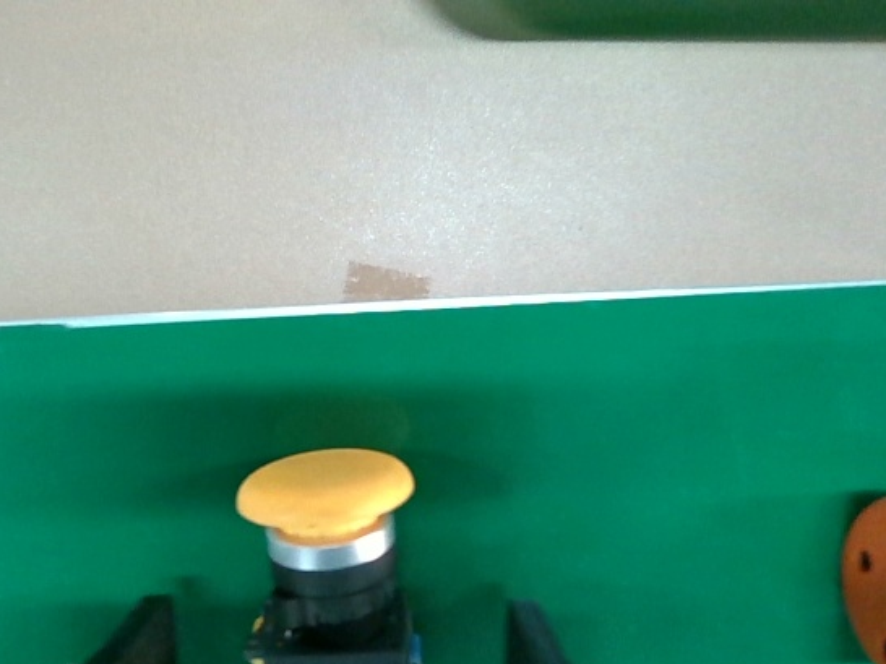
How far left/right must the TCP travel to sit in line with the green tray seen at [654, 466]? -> Right 76 millimetres.
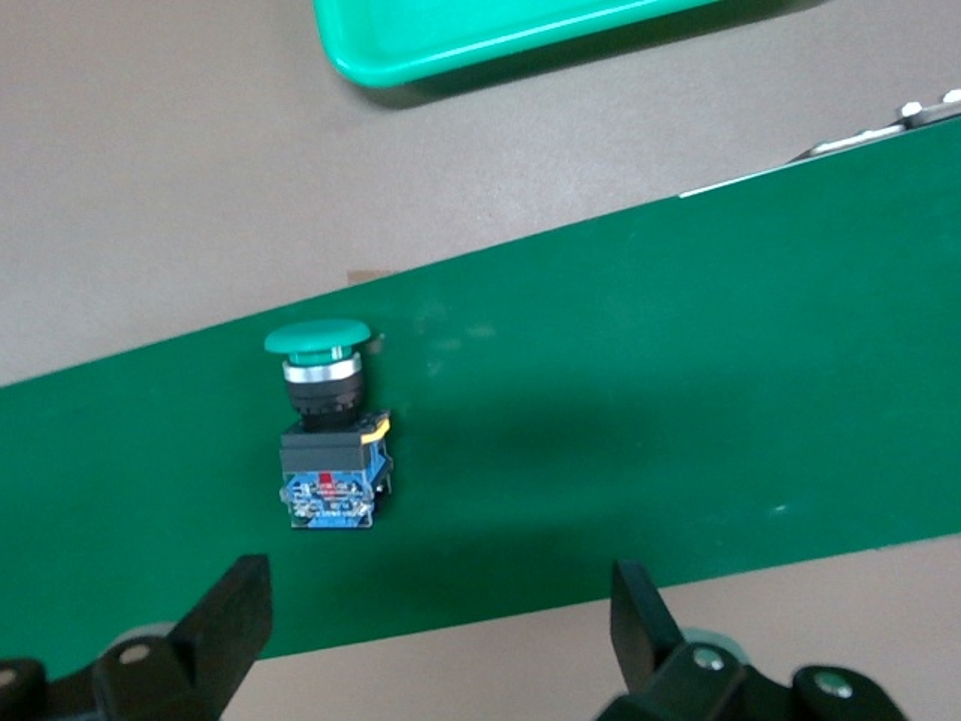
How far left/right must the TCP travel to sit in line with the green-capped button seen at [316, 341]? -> Left 51 millimetres.
